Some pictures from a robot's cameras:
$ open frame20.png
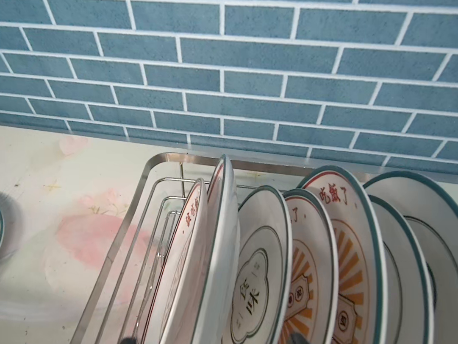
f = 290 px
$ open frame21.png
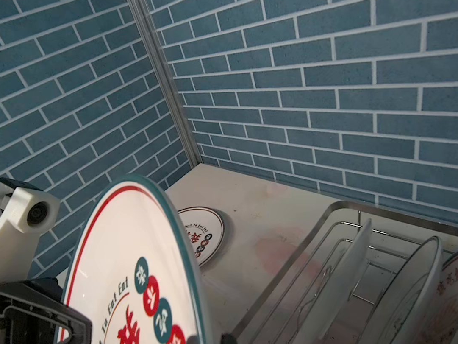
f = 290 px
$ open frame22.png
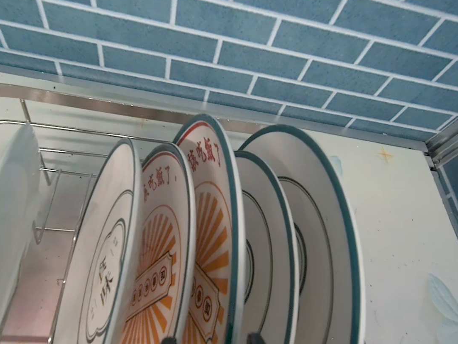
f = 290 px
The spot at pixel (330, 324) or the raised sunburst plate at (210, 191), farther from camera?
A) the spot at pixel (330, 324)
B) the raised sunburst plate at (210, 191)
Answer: B
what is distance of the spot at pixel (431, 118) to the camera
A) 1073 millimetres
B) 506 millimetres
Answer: B
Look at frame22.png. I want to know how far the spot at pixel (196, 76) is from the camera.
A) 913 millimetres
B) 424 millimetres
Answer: B
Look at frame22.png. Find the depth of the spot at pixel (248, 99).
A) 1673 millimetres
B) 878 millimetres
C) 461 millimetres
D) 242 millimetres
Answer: C
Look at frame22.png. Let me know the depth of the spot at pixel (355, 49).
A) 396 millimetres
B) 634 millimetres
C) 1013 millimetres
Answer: A
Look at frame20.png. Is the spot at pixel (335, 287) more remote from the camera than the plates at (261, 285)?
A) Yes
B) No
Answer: B
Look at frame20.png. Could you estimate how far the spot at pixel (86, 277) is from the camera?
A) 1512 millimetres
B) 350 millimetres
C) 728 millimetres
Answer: B
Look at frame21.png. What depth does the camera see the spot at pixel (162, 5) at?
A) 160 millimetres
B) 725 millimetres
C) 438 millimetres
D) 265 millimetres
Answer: B
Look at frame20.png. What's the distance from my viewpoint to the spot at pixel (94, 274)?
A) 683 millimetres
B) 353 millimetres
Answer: B
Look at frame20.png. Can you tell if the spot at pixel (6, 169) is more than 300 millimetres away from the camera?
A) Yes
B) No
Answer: A
